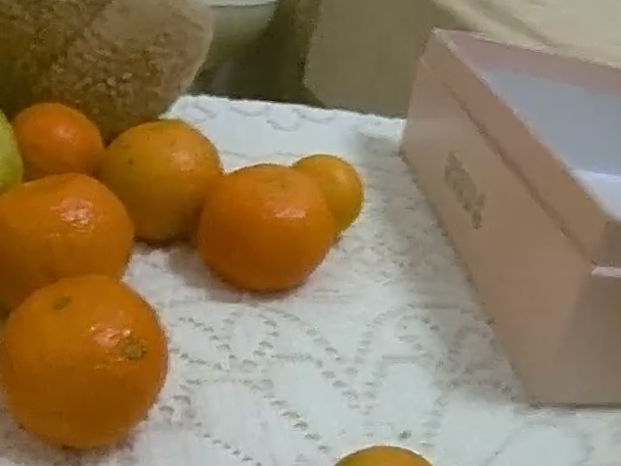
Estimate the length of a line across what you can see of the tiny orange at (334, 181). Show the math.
Actual size ≈ 3.0 cm
Opposite edges: (316, 154), (357, 216)
Size in pixels = √((357 - 316)² + (216 - 154)²) = 74 px
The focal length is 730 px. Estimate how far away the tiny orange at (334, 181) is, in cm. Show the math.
Distance from the camera = focal length × actual size / size in pixels = 730 × 3.0 / 74 = 29.6 cm
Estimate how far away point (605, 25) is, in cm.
79.1
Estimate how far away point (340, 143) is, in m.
0.370
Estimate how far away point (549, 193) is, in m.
0.221
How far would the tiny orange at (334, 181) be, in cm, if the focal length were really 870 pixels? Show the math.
Distance from the camera = focal length × actual size / size in pixels = 870 × 3.0 / 74 = 35.3 cm
